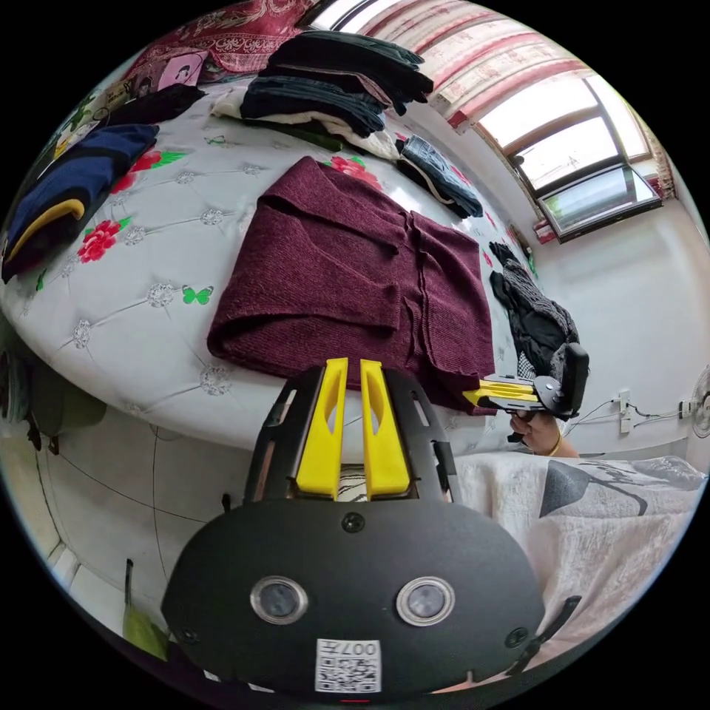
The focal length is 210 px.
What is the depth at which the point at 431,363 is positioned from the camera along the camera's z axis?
0.342 meters

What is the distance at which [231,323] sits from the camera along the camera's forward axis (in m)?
0.187

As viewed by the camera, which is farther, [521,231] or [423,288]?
[521,231]

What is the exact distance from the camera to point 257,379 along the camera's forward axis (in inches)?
8.43

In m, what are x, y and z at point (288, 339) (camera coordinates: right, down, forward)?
(-0.077, -0.025, 0.230)

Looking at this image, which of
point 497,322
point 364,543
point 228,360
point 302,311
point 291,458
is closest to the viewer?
point 364,543

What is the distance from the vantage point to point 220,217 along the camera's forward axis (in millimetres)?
219

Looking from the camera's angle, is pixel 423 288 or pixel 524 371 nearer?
pixel 423 288

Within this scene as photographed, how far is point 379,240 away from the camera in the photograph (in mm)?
345

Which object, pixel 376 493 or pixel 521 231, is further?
pixel 521 231

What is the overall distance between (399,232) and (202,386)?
1.345 ft

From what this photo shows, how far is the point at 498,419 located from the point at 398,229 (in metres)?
0.530

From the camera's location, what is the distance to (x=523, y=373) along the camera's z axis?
2.057 feet

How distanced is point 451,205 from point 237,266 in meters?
0.824

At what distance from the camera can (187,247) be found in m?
0.191

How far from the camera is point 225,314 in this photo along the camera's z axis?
17.1 centimetres

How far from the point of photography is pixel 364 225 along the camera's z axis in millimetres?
332

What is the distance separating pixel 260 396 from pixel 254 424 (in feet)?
0.104

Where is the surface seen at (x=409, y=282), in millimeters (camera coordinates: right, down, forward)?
(98, -146, 367)

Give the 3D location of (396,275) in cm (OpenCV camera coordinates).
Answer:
(7.3, -15.5, 35.7)

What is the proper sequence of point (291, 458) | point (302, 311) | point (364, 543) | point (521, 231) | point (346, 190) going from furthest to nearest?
1. point (521, 231)
2. point (346, 190)
3. point (302, 311)
4. point (291, 458)
5. point (364, 543)

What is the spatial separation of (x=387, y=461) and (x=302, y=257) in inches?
10.19

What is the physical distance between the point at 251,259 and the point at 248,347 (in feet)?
0.321
